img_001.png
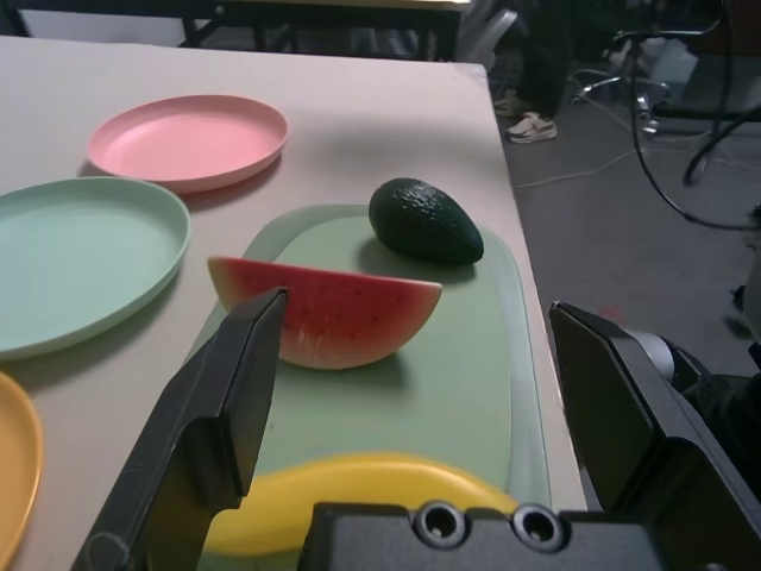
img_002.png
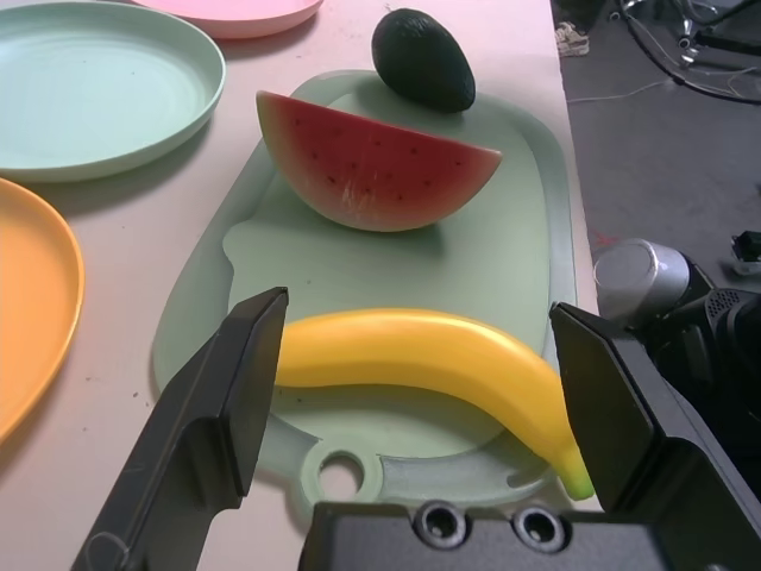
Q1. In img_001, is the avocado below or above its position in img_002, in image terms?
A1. Below.

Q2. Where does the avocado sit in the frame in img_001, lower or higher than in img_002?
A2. Lower.

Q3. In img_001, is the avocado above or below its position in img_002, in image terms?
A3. Below.

